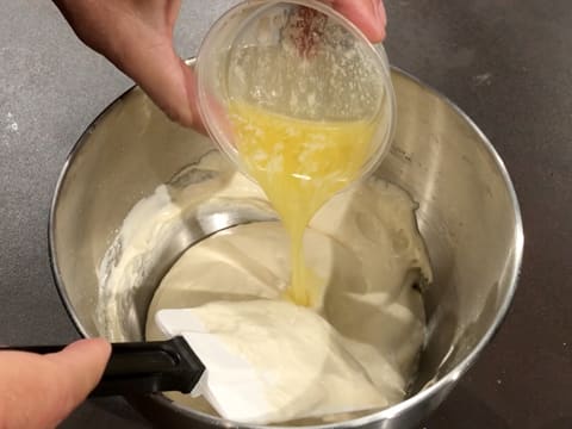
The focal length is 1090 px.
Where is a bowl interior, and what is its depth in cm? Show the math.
Pixel: (411, 163)
Edge pixels: (57, 192), (518, 231)
Size in the image = √((518 − 57)² + (231 − 192)²) = 463 px
True size ≈ 21.3 cm
Depth = focal length × true size ÷ size in the image = 1090 × 21.3 ÷ 463 = 50.1 cm
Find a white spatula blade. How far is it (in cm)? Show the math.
Pixel: (219, 371)
Edge pixels: (169, 310), (262, 421)
Size in the image = √((262 − 169)² + (421 − 310)²) = 145 px
True size ≈ 5.9 cm
Depth = focal length × true size ÷ size in the image = 1090 × 5.9 ÷ 145 = 44.4 cm
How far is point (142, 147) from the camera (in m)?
0.528
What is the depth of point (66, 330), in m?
0.527
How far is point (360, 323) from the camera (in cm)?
52.8
